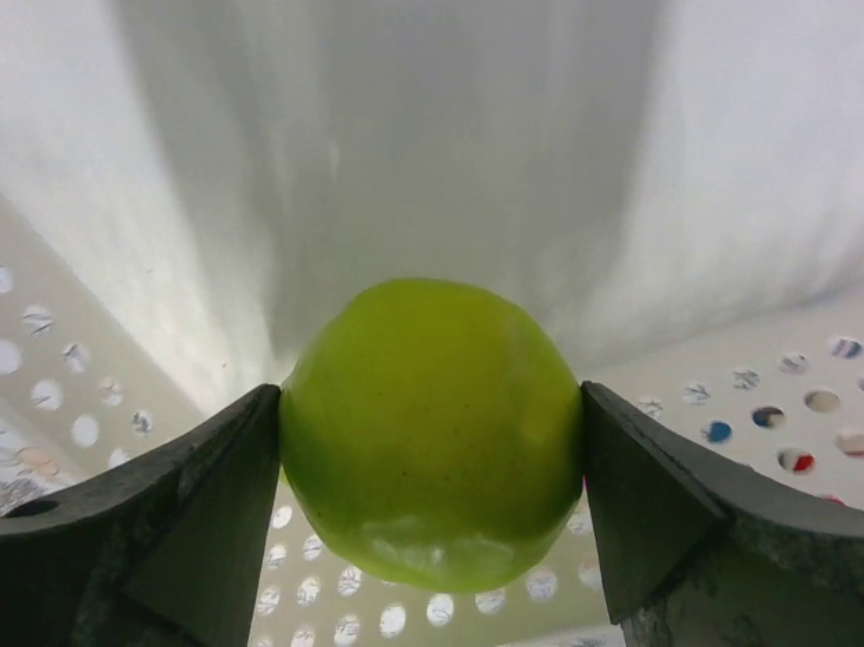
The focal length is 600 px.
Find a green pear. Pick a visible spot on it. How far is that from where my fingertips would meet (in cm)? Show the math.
Where the fingertips would meet: pixel (431, 395), depth ~ 14.9 cm
Green pear: pixel (430, 415), depth ~ 11.2 cm
Ahead = object depth - fingertip depth = 11.2 - 14.9 = -3.7 cm
Right of the fingertips ~ 0.0 cm
Down from the fingertips ~ -0.1 cm
Straight-line distance = sqrt(ahead**2 + right**2 + down**2) = sqrt((-3.7)**2 + 0.0**2 + (-0.1)**2) = 3.7 cm
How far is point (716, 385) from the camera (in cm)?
18.5
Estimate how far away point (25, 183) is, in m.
0.16
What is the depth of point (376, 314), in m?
0.12
